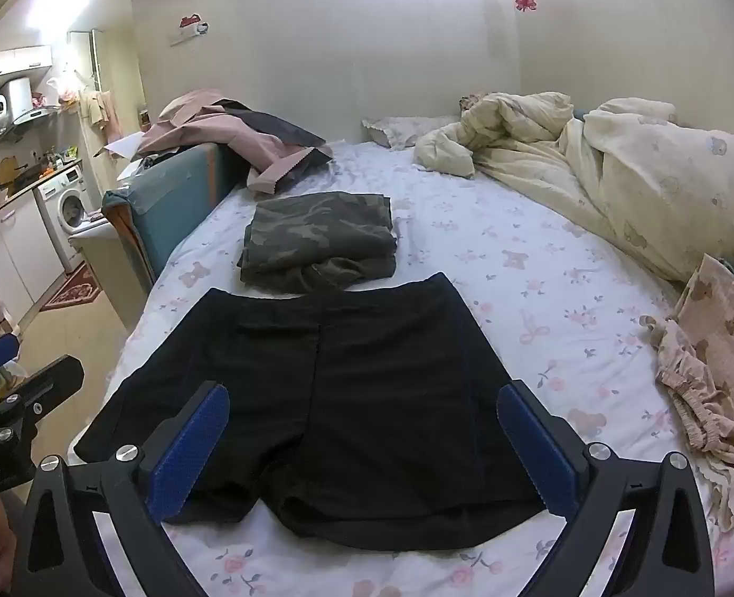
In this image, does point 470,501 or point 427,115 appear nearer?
point 470,501

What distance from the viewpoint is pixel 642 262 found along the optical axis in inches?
18.29

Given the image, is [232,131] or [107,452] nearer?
[107,452]

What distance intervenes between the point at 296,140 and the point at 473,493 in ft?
3.890

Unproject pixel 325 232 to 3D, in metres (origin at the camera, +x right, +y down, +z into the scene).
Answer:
(-0.069, -0.110, 0.534)

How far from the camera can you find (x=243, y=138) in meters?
0.894

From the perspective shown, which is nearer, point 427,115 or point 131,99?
point 427,115

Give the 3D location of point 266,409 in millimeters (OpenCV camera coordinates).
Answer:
(-110, 123, 333)

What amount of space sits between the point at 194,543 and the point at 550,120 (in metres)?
1.219

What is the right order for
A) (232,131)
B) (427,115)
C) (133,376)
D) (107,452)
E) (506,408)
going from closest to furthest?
(506,408), (107,452), (133,376), (232,131), (427,115)

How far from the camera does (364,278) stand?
1.765 ft

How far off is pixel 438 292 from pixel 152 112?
5.912 feet

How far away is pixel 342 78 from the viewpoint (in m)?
1.368

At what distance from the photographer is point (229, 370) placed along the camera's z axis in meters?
0.383

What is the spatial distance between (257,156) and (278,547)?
0.992m

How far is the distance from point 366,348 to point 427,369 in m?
0.081

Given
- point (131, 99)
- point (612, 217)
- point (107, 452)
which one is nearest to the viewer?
point (107, 452)

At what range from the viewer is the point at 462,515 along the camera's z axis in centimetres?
22.5

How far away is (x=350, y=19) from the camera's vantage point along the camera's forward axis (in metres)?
1.180

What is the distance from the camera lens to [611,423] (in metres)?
0.257

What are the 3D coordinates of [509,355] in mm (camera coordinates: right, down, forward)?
(174, 70, 368)

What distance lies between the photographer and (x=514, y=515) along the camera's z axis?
0.215 meters

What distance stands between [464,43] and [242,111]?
3.987ft
